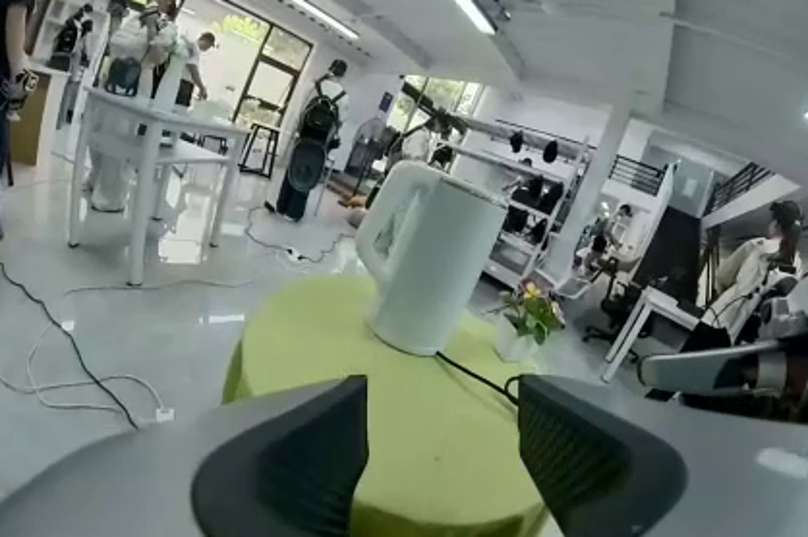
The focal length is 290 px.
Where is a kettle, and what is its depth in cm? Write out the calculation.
Position in the image: (428, 234)
Opposite edges: (381, 337), (452, 178)
Apparent size = √((452 − 381)² + (337 − 178)²) = 174 px
Real size ≈ 24.2 cm
Depth = focal length × real size ÷ apparent size = 290 × 24.2 ÷ 174 = 40.3 cm
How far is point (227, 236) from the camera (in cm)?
176.7
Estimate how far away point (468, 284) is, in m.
0.412
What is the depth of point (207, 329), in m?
0.986
